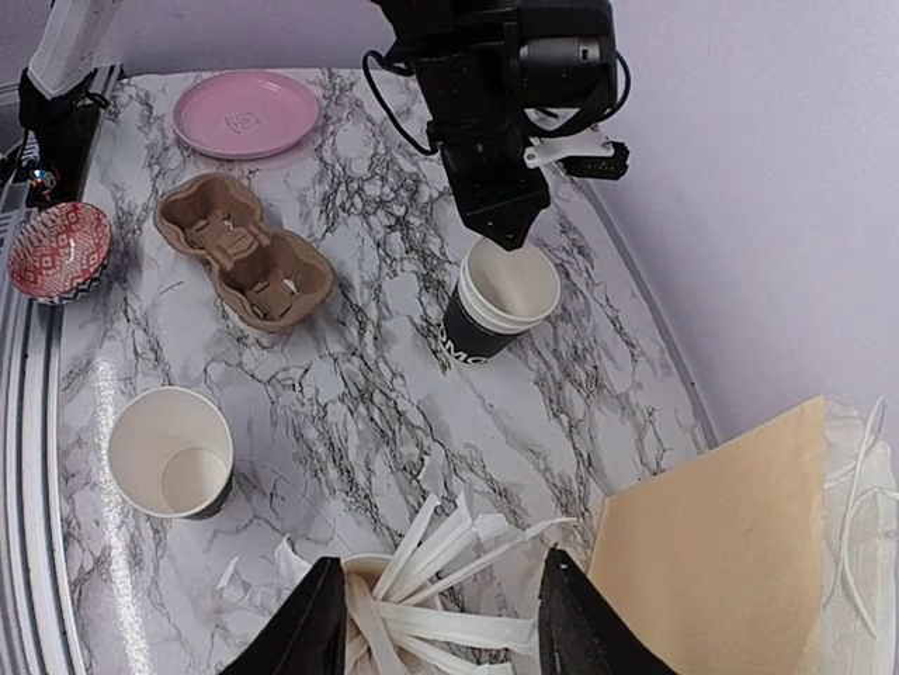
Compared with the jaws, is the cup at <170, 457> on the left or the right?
left
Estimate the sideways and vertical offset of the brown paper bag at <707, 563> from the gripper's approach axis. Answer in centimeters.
right 18.4 centimeters and down 17.3 centimeters
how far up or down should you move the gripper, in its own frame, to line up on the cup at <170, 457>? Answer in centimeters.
down 16.4 centimeters
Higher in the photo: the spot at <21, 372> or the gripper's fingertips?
the spot at <21, 372>
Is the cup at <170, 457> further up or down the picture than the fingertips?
up
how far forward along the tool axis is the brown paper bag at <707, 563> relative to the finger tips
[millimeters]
114 millimeters
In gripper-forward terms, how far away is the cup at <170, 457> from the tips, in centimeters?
21.8 centimeters
